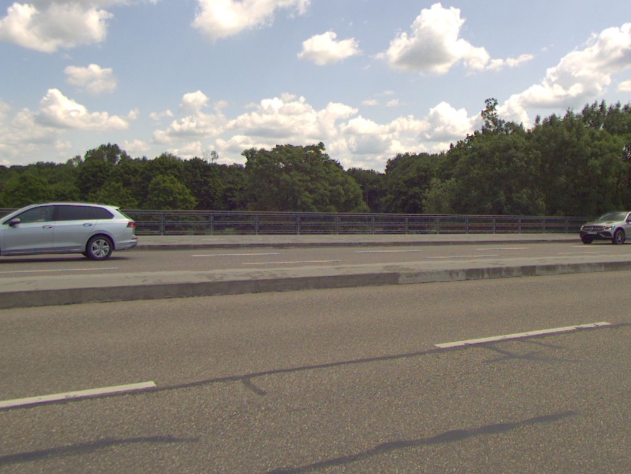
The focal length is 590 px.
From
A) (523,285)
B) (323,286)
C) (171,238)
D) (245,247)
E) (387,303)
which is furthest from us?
(245,247)

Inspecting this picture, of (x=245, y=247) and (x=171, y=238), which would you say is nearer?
(x=171, y=238)

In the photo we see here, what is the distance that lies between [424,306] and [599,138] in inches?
1473

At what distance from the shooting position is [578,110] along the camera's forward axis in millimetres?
46703

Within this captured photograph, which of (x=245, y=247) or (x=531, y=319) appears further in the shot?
(x=245, y=247)

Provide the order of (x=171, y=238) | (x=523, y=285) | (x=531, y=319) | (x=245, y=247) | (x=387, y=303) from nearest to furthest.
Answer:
1. (x=531, y=319)
2. (x=387, y=303)
3. (x=523, y=285)
4. (x=171, y=238)
5. (x=245, y=247)

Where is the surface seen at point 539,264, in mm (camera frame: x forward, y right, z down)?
(12457, 4659, 533)

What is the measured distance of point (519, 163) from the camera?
127ft

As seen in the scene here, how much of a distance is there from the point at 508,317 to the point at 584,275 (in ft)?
15.9

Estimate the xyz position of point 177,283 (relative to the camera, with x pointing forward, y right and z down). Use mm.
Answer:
(8358, -1975, 631)

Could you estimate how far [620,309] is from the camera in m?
8.08

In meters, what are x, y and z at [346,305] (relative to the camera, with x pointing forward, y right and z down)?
(7.63, 0.39, 0.83)

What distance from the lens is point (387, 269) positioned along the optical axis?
1038cm

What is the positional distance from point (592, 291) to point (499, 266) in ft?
8.00

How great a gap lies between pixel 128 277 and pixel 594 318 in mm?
6070

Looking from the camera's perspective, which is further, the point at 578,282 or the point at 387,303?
the point at 578,282

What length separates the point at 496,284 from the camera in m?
9.85

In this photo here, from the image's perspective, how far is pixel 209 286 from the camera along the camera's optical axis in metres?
8.52

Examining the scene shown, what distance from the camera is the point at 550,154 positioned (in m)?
45.4

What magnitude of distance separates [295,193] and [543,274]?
2642 inches

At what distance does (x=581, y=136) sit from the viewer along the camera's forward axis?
39.1 m

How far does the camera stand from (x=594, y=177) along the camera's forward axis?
46.5 metres

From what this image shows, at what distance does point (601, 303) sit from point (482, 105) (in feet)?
186
